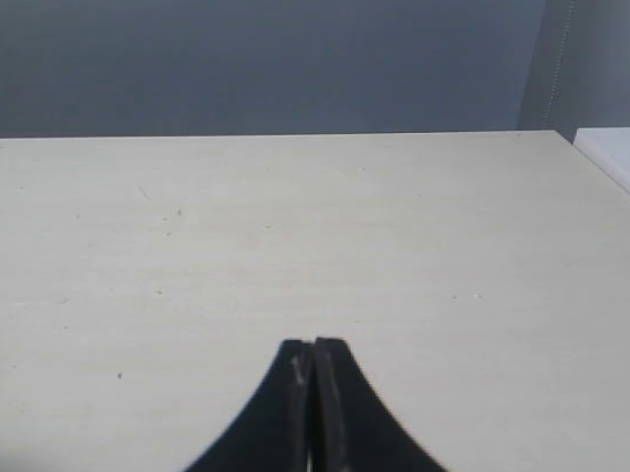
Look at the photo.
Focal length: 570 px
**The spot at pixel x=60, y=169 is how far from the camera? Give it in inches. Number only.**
23.4

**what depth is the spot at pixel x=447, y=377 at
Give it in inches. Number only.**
14.3

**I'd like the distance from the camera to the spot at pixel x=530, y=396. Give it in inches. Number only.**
13.9

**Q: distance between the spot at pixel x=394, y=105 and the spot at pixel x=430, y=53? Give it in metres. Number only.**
0.100

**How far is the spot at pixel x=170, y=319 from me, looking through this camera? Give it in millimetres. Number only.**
403

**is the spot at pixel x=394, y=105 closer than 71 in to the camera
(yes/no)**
Yes

